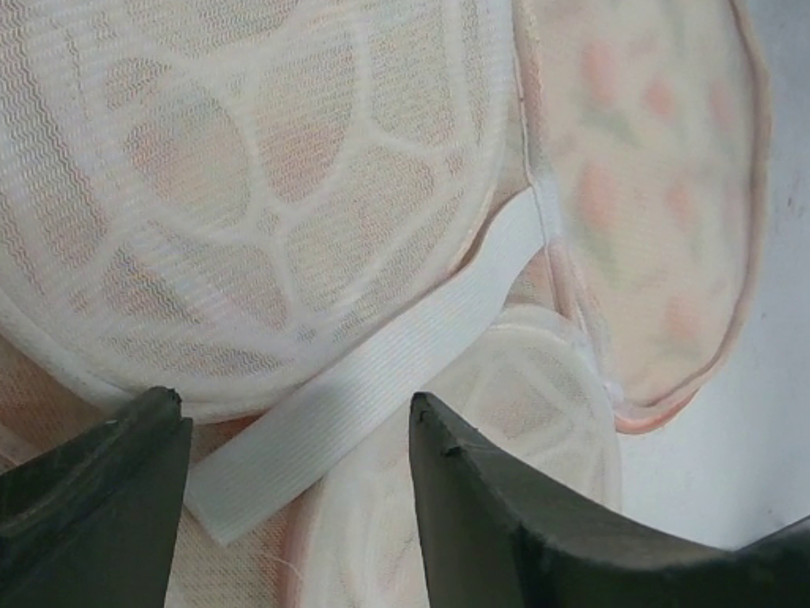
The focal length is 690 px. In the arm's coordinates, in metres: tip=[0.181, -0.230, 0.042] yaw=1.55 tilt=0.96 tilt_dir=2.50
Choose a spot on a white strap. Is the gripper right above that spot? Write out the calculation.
White strap: pixel (280, 455)
Going straight down, the gripper lands at: (219, 377)
Offset right in the picture ≈ 0.019 m
Offset up in the picture ≈ -0.025 m
Picture right, in the arm's axes = (cos(yaw), sin(yaw)) = (cos(1.55), sin(1.55)) = (0.021, 1.000)
Picture up, in the arm's axes = (-sin(yaw), cos(yaw)) = (-1.000, 0.021)
Move = offset right × picture right + offset up × picture up = 0.019 × (0.021, 1.000) + (-0.025) × (-1.000, 0.021) = (0.025, 0.018) m
Goal = tip + move = (0.181, -0.230) + (0.025, 0.018) = (0.206, -0.212) m
Distance to move = √(0.025² + 0.018²) = 0.031 m
Lined up (within 0.02 m)? 0.031 ≥ 0.02, so no
